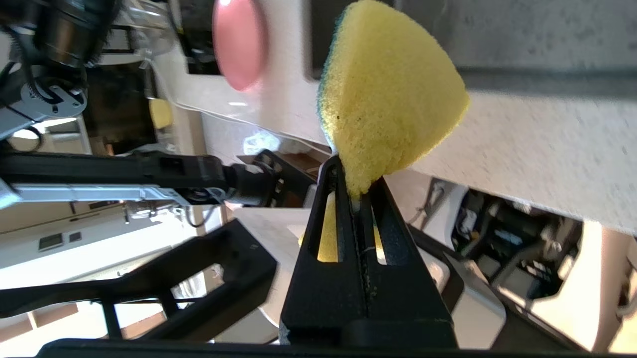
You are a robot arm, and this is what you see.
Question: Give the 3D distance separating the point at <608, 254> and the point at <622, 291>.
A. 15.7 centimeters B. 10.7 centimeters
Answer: B

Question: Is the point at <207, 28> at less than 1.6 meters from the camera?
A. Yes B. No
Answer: A

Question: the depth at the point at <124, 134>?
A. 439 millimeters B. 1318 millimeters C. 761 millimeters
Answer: B

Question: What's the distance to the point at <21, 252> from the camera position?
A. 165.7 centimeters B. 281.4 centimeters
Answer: B

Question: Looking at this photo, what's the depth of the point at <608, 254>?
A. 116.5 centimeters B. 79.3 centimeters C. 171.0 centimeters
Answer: B

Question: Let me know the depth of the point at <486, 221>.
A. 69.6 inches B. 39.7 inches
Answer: B

